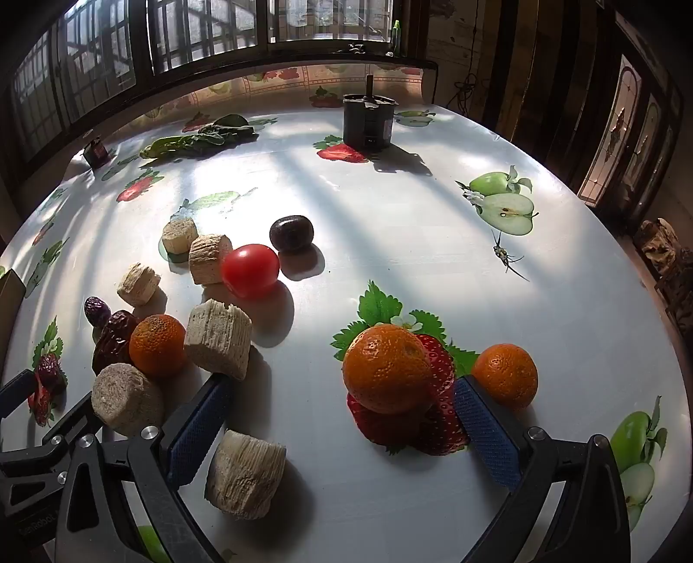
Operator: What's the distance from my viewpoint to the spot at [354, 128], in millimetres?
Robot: 248 millimetres or so.
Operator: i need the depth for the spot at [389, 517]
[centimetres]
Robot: I'd estimate 8 centimetres.
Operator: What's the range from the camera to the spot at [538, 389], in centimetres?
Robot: That's 11 centimetres.
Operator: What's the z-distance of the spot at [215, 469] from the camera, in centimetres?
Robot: Depth: 7 centimetres.
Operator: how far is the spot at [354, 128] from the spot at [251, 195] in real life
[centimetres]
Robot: Estimated: 14 centimetres.
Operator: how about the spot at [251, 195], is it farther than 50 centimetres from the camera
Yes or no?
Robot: no
